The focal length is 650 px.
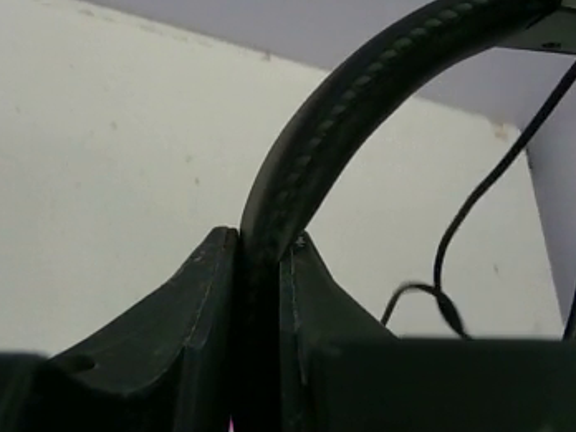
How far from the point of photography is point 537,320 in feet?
2.870

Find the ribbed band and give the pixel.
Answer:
(412, 38)

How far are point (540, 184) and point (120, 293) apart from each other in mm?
700

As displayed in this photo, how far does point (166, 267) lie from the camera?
664 mm

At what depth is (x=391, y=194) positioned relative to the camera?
84.1cm

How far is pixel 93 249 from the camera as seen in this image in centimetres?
63.7

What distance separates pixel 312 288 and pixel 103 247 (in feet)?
1.867

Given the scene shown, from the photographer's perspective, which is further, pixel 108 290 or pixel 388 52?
pixel 108 290

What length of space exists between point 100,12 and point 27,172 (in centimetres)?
22.8

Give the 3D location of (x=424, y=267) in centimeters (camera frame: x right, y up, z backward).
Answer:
(17.1, -6.4, -82.0)

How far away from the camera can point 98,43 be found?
725 mm

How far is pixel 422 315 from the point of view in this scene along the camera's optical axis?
78.9 cm

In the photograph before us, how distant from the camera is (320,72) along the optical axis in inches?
34.21

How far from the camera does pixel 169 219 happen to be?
2.247ft

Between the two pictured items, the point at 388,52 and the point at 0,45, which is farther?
the point at 0,45

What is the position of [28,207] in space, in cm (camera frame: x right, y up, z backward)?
(-25.0, 0.8, -62.2)

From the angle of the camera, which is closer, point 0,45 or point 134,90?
point 0,45

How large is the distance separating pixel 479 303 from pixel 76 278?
49.9 cm
